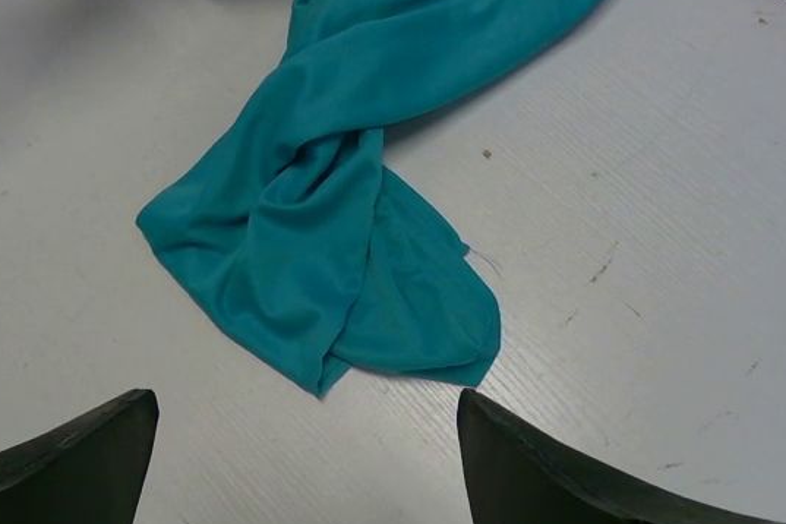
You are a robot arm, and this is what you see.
Question: how far from the teal soft fabric t-shirt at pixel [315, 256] are the gripper tips right now
A. 53.5cm B. 24.7cm C. 78.8cm D. 36.4cm
Answer: B

